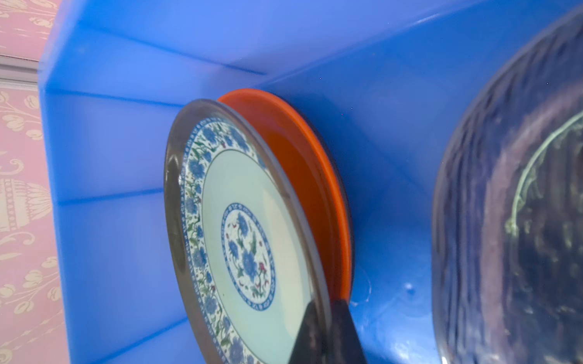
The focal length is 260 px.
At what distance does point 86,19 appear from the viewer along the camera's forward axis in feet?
0.315

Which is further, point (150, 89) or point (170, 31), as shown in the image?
point (150, 89)

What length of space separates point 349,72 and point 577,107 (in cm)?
8.6

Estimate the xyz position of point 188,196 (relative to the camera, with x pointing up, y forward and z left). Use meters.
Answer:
(-0.008, 0.178, 0.064)

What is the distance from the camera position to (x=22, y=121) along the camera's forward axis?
1.699 feet

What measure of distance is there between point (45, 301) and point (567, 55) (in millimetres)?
720

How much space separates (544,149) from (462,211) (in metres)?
0.027

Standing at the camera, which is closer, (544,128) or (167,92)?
(544,128)

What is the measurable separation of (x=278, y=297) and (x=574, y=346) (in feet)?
0.357

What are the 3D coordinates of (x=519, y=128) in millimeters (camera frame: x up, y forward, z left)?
(14, 64, -63)

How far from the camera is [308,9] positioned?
0.088 meters

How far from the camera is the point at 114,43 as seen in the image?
0.113 metres

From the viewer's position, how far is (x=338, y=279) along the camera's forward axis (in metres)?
0.105

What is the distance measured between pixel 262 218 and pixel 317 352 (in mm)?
68

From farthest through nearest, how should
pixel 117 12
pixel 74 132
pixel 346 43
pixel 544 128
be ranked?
pixel 74 132 > pixel 346 43 > pixel 117 12 > pixel 544 128

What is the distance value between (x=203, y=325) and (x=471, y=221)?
0.569 feet

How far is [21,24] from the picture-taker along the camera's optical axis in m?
0.389

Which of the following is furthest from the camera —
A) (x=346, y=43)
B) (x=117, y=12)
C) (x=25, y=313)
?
(x=25, y=313)

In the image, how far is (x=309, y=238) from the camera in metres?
0.084

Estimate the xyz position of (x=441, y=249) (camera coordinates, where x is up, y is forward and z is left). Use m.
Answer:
(-0.021, 0.081, -0.050)

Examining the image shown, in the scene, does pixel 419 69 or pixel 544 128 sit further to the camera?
pixel 419 69

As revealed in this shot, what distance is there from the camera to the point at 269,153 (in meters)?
0.094

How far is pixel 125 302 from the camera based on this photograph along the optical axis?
0.194m
